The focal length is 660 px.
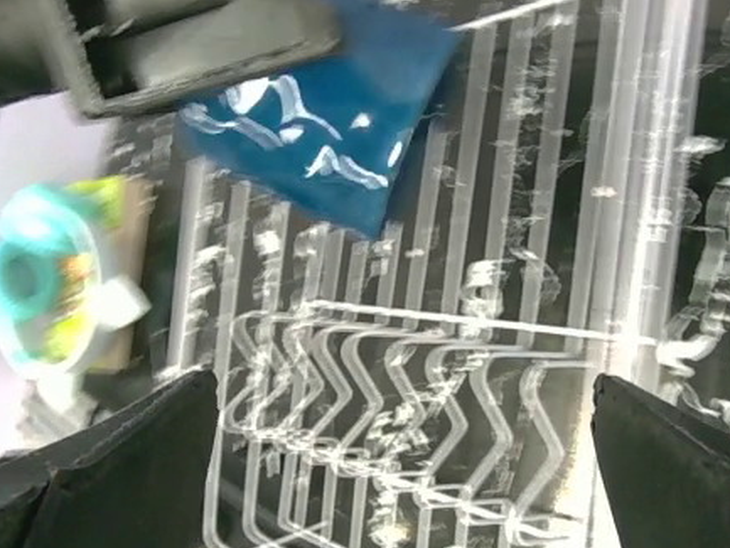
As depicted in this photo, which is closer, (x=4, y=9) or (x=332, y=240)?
(x=4, y=9)

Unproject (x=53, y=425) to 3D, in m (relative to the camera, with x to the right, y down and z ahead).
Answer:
(-0.355, 0.173, 0.765)

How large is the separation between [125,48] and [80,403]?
0.605 m

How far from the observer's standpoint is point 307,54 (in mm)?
213

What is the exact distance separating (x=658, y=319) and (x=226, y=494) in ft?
1.237

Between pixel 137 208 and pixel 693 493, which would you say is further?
pixel 137 208

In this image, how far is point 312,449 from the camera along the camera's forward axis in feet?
1.621

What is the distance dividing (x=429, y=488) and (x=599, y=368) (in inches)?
5.46

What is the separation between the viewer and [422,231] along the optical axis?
458 millimetres

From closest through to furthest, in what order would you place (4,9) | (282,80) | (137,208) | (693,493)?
(693,493)
(282,80)
(4,9)
(137,208)

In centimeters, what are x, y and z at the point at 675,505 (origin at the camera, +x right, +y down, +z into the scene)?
(4.8, 3.6, 9.8)

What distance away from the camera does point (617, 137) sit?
37.5 cm

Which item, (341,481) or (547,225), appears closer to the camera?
(547,225)

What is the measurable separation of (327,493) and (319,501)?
0.010 metres

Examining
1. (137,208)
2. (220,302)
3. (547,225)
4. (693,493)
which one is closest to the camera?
(693,493)

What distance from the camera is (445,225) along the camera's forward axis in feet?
1.463

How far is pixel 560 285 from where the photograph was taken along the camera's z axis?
0.384 meters

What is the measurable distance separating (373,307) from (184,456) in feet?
1.153

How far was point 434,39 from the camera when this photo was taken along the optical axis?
0.221 meters

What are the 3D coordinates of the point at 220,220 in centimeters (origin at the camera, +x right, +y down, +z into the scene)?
(-13.2, -4.9, 61.7)

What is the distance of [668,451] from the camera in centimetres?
10.1

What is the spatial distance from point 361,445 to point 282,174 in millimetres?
273

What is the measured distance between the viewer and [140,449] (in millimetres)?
108
